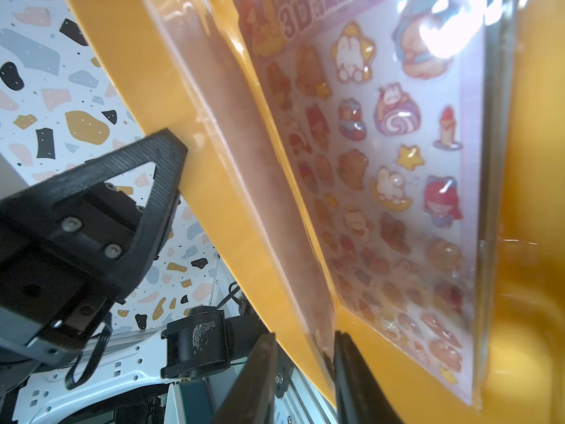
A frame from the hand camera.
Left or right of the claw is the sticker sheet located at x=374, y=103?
Right.

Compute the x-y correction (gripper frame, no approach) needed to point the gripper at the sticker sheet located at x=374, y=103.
Right: 2.4 cm / up: 8.2 cm.

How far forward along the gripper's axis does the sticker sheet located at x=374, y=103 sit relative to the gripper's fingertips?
Around 2.9 cm.

